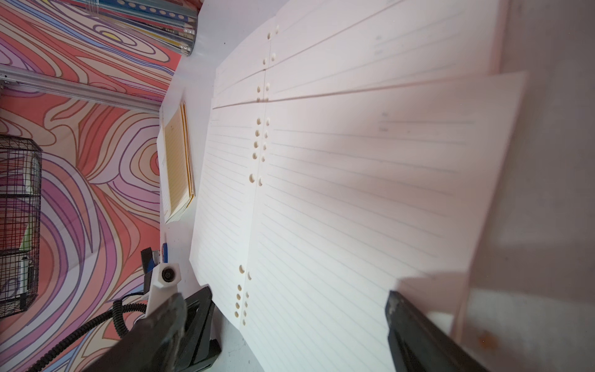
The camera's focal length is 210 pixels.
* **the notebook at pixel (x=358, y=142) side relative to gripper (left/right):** right
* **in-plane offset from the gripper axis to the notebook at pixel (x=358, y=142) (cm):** 3.6 right, 5.8 up
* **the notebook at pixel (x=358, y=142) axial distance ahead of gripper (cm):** 4.7
